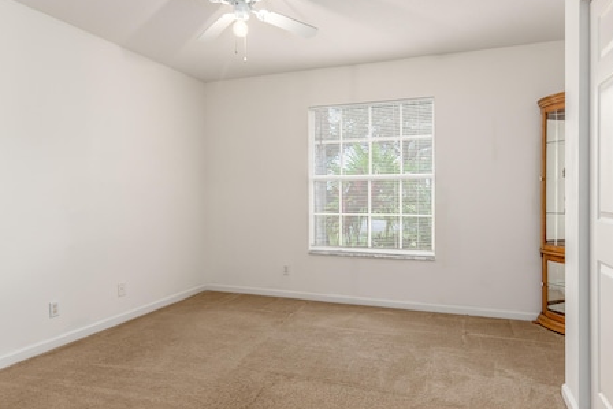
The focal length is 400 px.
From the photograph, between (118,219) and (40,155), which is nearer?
(40,155)

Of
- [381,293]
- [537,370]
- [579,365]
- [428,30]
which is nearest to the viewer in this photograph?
[579,365]

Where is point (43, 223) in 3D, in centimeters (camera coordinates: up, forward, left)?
(-15, 311, 204)

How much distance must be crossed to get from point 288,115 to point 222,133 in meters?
0.89

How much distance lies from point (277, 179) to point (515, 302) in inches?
110

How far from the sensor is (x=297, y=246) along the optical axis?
183 inches

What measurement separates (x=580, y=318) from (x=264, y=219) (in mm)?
3358

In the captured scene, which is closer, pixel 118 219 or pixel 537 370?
pixel 537 370

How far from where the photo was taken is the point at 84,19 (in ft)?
10.6

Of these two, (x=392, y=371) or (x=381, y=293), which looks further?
(x=381, y=293)

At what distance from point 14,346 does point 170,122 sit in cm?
257

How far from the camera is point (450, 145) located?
13.3ft

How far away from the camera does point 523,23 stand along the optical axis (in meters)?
3.34

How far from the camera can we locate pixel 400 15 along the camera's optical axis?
125 inches

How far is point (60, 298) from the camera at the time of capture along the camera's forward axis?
3251 millimetres

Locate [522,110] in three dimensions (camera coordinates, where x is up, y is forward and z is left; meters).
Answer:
(0.89, 3.82, -2.03)

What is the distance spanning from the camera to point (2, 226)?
2.82 meters

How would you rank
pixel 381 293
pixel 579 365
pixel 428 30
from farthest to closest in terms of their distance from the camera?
pixel 381 293
pixel 428 30
pixel 579 365

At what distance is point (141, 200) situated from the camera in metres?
4.09

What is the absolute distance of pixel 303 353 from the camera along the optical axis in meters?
3.03

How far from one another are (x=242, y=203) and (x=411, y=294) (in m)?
2.21

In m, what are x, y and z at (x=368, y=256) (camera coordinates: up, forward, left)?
(-0.57, 4.35, -0.67)

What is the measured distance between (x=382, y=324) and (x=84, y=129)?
315cm
